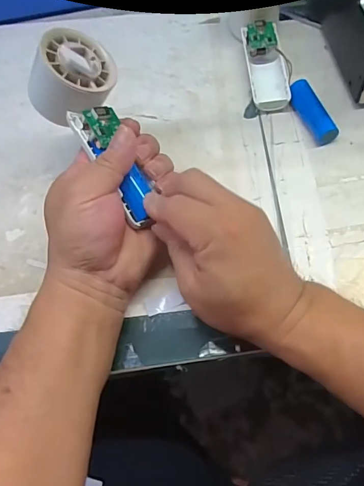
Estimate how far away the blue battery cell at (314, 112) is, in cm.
40.5
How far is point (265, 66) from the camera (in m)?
0.41
